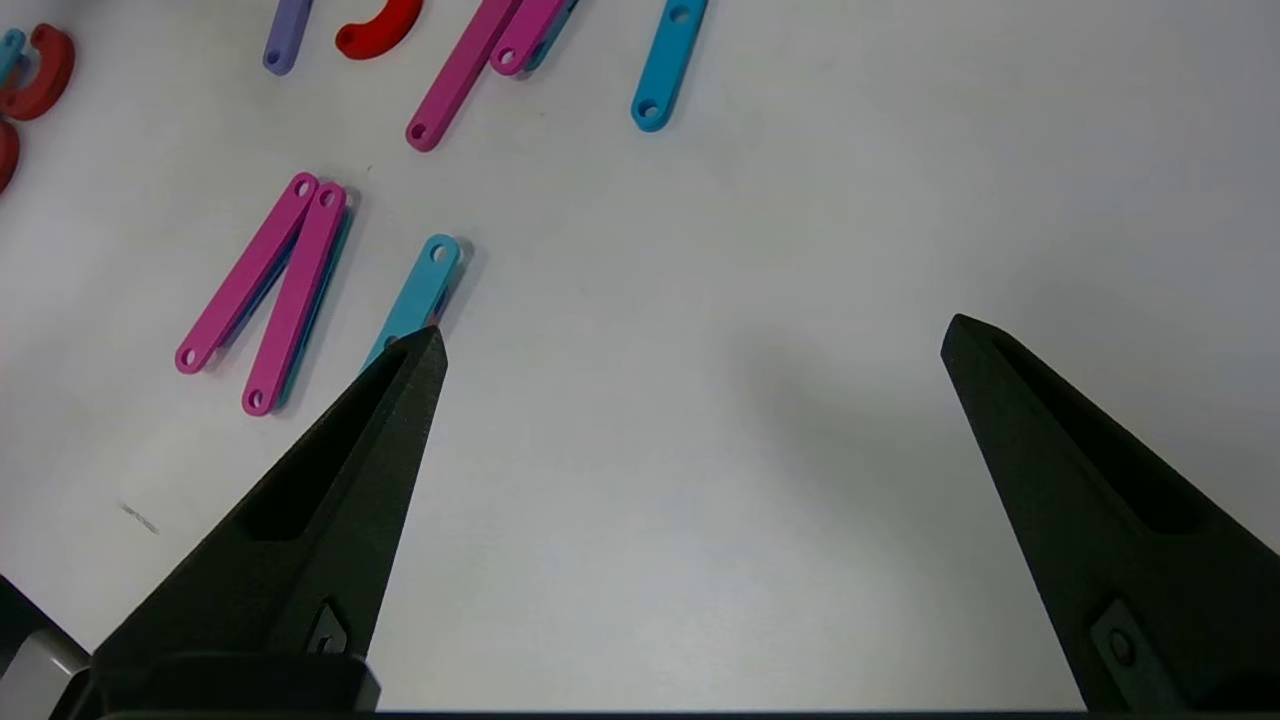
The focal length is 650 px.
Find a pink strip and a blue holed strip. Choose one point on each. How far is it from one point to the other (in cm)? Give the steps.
Pink strip: pixel (268, 243), depth ~ 35.3 cm
Blue holed strip: pixel (420, 301), depth ~ 31.6 cm
Difference across the image ~ 10.3 cm
Depth difference = 35.3 - 31.6 = 3.7 cm
Total distance = sqrt(difference across the image**2 + depth difference**2) = sqrt(10.3**2 + 3.7**2) = 10.9 cm
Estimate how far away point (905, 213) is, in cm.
26.9
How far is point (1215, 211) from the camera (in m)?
0.24
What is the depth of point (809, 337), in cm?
27.0
